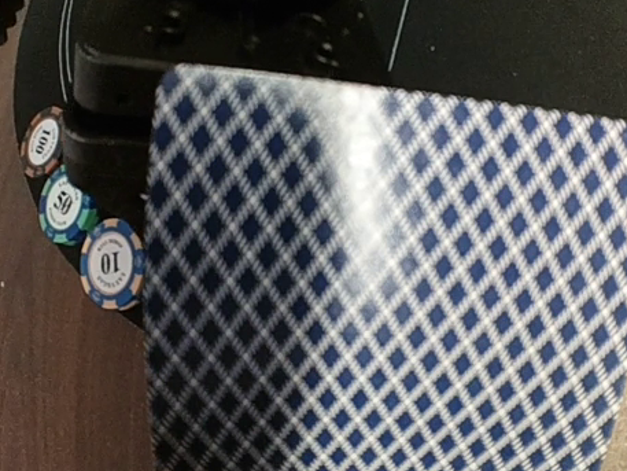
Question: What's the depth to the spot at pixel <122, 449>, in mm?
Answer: about 195 millimeters

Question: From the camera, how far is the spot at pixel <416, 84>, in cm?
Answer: about 17.3 centimeters

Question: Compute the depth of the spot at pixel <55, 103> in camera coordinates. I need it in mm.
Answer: about 237 millimeters

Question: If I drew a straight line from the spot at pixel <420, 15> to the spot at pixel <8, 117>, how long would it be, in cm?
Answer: about 26.1 centimeters

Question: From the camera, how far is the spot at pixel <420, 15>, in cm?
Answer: about 17.7 centimeters

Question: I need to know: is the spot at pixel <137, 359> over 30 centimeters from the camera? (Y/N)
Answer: N

